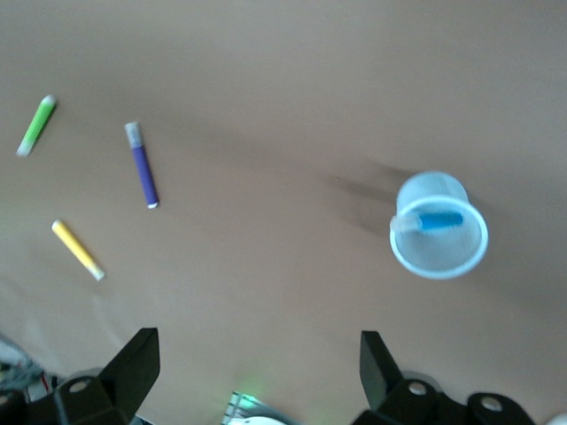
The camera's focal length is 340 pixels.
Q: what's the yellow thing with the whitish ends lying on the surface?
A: a marker
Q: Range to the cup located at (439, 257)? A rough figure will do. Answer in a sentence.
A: The depth of the cup located at (439, 257) is 383 millimetres.
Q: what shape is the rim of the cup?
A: The rim is round.
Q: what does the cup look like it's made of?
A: It looks like translucent, light blue plastic.
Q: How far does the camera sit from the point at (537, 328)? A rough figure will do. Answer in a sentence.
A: The estimated depth of the point at (537, 328) from the camera is 444 millimetres.
